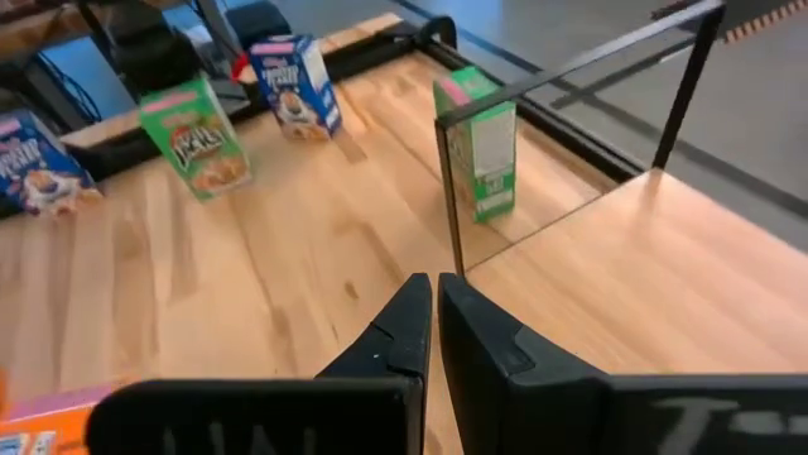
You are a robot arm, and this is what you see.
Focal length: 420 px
**Question:** State the distance between the gripper fingertips and the divider at pixel (450,190). Report lengths in cm. Round it. Leave out the unit.
**Answer:** 14

